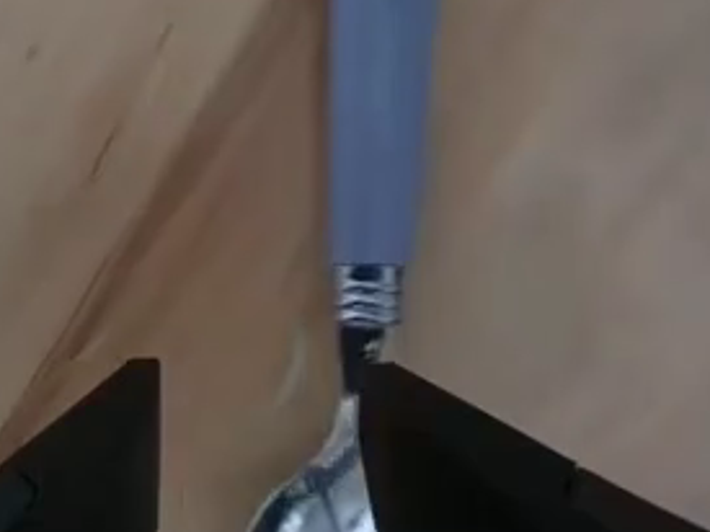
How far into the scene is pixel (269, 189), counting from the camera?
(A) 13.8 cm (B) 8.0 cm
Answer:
(A) 13.8 cm
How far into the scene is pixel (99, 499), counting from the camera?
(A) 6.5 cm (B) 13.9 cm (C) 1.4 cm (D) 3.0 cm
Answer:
(A) 6.5 cm
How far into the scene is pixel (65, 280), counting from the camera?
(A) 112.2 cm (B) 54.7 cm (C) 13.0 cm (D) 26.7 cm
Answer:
(C) 13.0 cm
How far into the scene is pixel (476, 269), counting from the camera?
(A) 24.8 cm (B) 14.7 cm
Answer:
(B) 14.7 cm
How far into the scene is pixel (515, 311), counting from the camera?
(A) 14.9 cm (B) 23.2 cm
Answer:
(A) 14.9 cm
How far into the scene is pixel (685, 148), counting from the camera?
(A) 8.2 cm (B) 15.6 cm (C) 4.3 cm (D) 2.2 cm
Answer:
(B) 15.6 cm
